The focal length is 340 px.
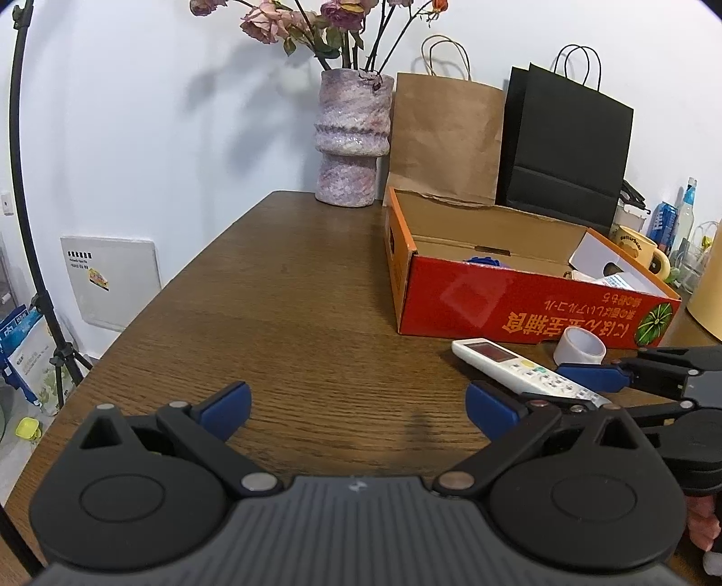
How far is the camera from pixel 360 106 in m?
0.468

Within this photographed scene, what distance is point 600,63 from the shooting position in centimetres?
44.8

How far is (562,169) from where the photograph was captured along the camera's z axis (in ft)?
1.629

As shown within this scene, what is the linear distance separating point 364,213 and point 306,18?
359mm

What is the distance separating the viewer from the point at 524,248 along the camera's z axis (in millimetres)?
456

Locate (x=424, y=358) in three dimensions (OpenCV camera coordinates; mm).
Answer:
(49, 43, 245)

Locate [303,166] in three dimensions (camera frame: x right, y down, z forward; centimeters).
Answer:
(-11.3, -27.5, 64.2)

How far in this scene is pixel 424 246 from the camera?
438 millimetres

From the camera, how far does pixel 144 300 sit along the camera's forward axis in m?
0.825

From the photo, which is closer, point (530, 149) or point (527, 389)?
point (527, 389)

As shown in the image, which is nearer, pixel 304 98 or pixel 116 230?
pixel 304 98

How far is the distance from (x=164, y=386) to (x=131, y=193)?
0.740 metres

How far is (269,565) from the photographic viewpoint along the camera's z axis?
0.037 meters

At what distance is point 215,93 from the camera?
1.844ft

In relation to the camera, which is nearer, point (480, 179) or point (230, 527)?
point (230, 527)

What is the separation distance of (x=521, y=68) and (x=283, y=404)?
0.711 m

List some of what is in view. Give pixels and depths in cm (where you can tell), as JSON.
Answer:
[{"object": "purple vase", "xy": [352, 139], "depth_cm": 49.5}, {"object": "brown paper bag", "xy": [445, 139], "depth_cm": 53.8}, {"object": "black paper bag", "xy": [563, 149], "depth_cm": 47.8}, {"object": "wooden table", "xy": [293, 315], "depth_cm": 27.5}, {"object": "yellow mug", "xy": [638, 250], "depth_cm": 47.0}, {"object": "light stand", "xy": [27, 225]}]

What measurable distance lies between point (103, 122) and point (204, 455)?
935 millimetres
